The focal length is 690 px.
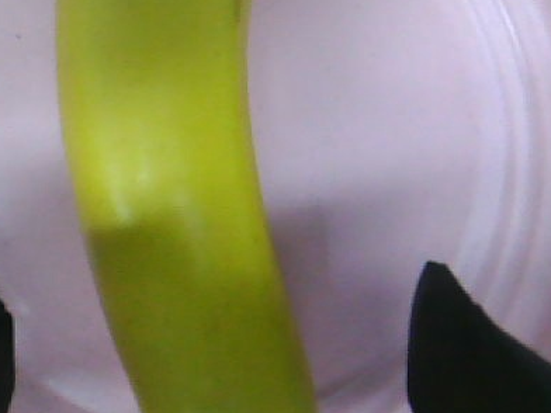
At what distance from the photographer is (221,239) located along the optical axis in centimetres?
12.9

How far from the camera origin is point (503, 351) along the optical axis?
9.3cm

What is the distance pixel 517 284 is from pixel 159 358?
95 mm

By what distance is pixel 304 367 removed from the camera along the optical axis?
0.14 m

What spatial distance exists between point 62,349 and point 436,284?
93mm

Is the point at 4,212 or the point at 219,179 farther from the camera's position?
the point at 4,212

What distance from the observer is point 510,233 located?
0.18 meters

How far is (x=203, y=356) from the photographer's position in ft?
0.42

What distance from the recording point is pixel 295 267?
175 millimetres

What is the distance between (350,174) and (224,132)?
5.5cm

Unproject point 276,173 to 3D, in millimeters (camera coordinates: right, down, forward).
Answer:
(0, -8, 174)

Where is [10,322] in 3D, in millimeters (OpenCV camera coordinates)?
(-42, 18, 108)

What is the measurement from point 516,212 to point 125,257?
0.338 ft

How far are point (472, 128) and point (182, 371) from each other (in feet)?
0.32

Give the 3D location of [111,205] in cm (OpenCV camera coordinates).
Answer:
(-3.0, 0.0, 12.5)

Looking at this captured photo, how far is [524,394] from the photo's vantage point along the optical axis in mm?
87

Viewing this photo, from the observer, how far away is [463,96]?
17.9 cm

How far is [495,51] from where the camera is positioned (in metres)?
0.18

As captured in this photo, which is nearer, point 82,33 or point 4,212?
point 82,33

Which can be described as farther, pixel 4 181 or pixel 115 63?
pixel 4 181

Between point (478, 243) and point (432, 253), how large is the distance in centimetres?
1.2
